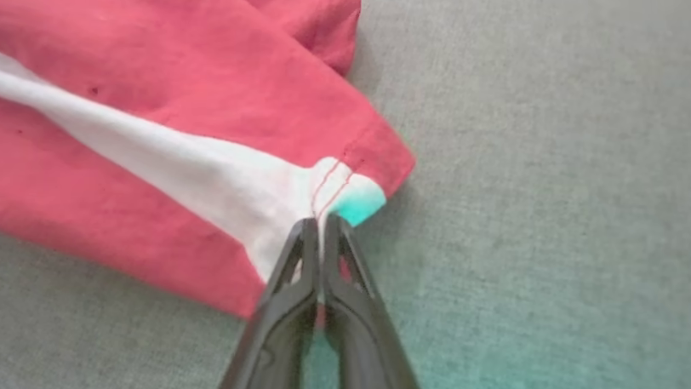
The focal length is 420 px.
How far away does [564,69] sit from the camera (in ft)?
0.631

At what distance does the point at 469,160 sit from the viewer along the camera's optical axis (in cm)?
15.6

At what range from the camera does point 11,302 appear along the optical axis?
4.99 inches

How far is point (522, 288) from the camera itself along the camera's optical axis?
12.2cm

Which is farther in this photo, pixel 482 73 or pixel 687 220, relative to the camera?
pixel 482 73

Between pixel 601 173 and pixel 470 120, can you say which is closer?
pixel 601 173

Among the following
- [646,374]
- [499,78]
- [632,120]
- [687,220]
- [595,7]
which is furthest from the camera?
[595,7]

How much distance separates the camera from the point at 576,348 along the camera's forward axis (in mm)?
110

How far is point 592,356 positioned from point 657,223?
0.053m

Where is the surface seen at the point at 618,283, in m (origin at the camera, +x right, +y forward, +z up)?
(0.076, 0.121, -0.025)

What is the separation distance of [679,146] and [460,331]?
0.371 feet

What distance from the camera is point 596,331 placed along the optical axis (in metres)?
0.113

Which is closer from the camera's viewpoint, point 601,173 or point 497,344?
point 497,344

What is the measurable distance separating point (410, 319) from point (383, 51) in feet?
0.462

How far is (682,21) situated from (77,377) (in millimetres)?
303

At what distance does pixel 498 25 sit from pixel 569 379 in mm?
178

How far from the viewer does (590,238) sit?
0.131m

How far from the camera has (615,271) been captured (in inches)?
4.88

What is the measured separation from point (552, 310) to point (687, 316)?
0.035 metres

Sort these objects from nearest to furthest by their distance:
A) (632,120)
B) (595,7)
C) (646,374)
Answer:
1. (646,374)
2. (632,120)
3. (595,7)

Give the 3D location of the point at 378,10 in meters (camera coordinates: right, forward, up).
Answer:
(0.018, 0.242, 0.105)

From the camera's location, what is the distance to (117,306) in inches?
4.83

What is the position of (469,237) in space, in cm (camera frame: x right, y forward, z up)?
(3.8, 13.4, -1.4)
